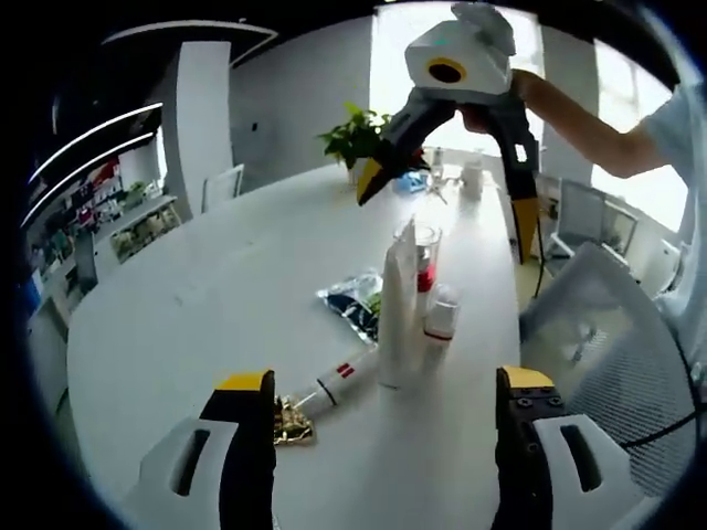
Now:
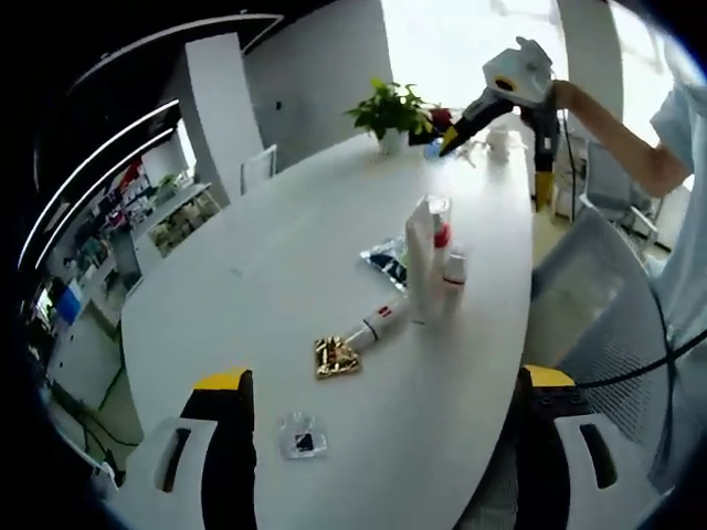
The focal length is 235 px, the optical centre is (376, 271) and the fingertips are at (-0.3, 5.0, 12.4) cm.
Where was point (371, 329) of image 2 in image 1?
[326, 392]
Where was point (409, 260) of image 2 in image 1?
[382, 303]
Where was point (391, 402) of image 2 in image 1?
[357, 483]
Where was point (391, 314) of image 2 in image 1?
[353, 373]
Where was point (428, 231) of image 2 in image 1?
[411, 268]
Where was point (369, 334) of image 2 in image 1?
[324, 398]
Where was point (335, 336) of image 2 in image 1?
[282, 395]
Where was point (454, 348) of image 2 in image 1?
[435, 412]
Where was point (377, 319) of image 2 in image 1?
[334, 381]
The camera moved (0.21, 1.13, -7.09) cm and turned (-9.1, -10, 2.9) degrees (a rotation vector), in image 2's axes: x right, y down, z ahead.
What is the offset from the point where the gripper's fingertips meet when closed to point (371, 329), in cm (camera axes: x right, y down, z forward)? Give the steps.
Same point in image 1: (326, 392)
Lens distortion: too large to triangulate
Depth ≈ 30.5 cm
Right of the camera ≈ -0.7 cm
Down from the camera ≈ 7.7 cm
From the fingertips = (right, down, depth) − fingertips = (-0.7, 7.7, 30.5) − (-0.3, 5.0, 12.4) = (-0.4, 2.7, 18.1) cm
Between the fingers? no
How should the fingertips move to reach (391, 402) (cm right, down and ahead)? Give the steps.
Same point in image 1: (357, 483)
Lens distortion: too large to triangulate
Depth ≈ 25.1 cm
Right of the camera ≈ 1.8 cm
Down from the camera ≈ 15.8 cm
From the fingertips = (right, down, depth) − fingertips = (1.8, 15.8, 25.1) − (-0.3, 5.0, 12.4) = (2.1, 10.8, 12.7) cm
Between the fingers? no
